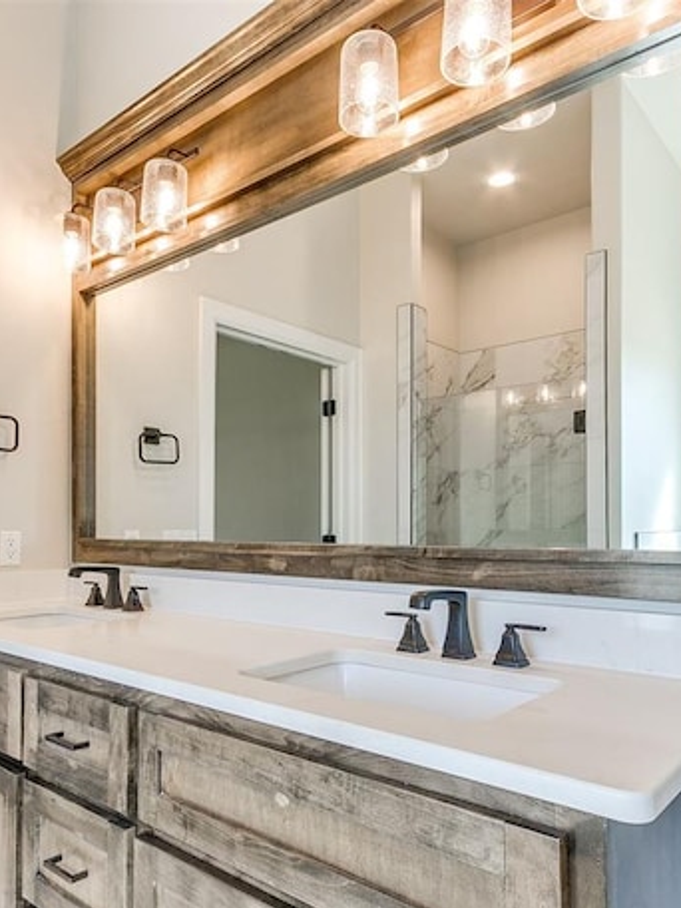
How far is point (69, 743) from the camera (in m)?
1.393
